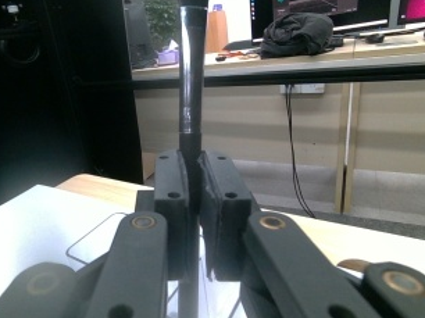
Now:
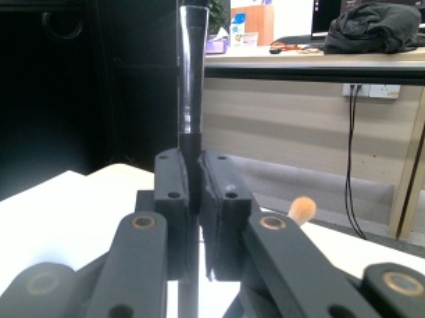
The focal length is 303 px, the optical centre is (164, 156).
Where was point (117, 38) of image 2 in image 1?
[74, 58]
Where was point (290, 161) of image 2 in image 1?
[245, 156]
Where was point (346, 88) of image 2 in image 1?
[282, 87]
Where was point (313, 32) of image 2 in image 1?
[253, 38]
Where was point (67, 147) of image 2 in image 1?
[36, 165]
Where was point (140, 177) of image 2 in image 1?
[100, 183]
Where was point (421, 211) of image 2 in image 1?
[359, 187]
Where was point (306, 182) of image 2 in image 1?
[261, 173]
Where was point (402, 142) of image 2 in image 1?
[333, 129]
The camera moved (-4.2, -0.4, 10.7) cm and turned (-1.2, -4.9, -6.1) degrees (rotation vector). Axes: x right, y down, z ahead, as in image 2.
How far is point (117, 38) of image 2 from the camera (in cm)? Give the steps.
In image 1: (74, 58)
Lens distortion: small
Without the rotation = (74, 58) rotated by (1.2, 4.9, 6.1) degrees = (112, 45)
Shift in y = 45 - 38 = 7 px, too small to triangulate
Estimated depth ≈ 133.0 cm
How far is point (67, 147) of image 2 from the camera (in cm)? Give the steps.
In image 1: (36, 165)
Lens distortion: small
Without the rotation = (36, 165) rotated by (1.2, 4.9, 6.1) degrees = (66, 147)
Shift in x = 66 - 67 = -1 px, too small to triangulate
Estimated depth ≈ 141.8 cm
